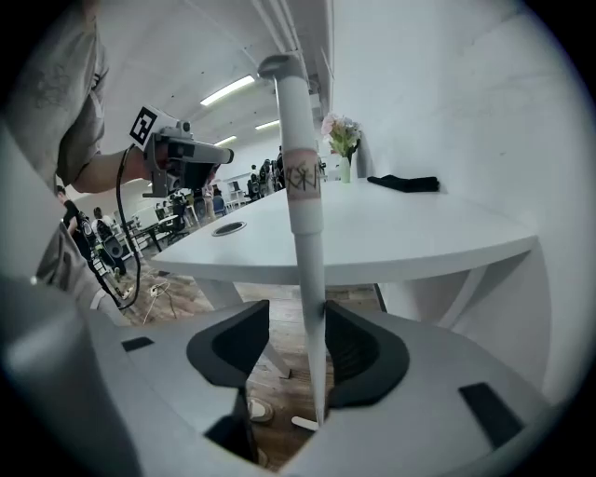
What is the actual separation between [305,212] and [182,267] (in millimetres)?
180

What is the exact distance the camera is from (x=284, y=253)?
0.140 meters

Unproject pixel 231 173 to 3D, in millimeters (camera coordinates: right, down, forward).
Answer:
(-2792, -2591, 5295)

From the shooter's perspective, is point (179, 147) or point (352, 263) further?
point (179, 147)

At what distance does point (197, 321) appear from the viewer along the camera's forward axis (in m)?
0.060

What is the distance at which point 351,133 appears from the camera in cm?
57.1

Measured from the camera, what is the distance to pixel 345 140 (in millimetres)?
583

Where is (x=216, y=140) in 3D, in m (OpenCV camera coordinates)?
(-3.566, -4.171, 4.952)

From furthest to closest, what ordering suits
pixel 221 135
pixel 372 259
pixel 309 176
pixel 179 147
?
pixel 221 135, pixel 179 147, pixel 372 259, pixel 309 176

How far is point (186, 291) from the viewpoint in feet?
4.258

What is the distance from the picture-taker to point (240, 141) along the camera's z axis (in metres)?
5.138

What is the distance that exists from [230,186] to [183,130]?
5363 millimetres

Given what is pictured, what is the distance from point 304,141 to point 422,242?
5.49 inches

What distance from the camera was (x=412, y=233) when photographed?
132 millimetres

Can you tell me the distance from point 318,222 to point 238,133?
22.779 feet

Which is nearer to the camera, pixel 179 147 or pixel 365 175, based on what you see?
pixel 179 147

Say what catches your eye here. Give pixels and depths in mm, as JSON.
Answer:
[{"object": "grey cap", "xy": [303, 185], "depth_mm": 89}]

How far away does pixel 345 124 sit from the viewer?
1.731 ft
